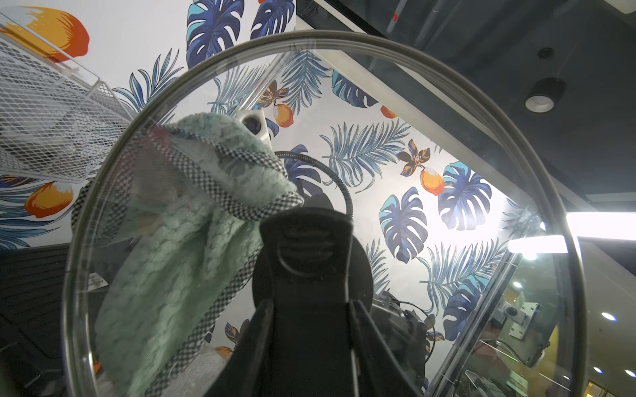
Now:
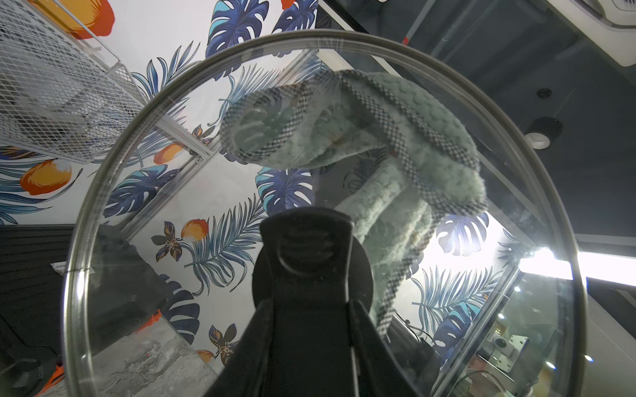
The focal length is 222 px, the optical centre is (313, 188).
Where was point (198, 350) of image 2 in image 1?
[217, 347]
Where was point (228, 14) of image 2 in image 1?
[203, 16]
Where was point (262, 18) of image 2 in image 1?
[239, 15]
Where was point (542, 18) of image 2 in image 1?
out of view
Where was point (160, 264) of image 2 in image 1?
hidden
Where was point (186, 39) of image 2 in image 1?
[164, 48]
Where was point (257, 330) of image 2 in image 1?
on the gripper
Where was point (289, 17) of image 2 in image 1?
[268, 10]
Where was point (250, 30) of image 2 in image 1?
[229, 29]
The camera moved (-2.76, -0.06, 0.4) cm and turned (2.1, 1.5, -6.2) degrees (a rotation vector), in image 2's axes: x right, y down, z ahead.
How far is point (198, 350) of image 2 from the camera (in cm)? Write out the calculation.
Match in image 1: (217, 347)
Lens distortion: small, but non-square pixels can throw off triangulation
Estimated depth ≈ 67.6 cm
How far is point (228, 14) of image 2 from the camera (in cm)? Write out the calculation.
Match in image 1: (203, 16)
Lens distortion: small, but non-square pixels can throw off triangulation
Estimated depth ≈ 47.0 cm
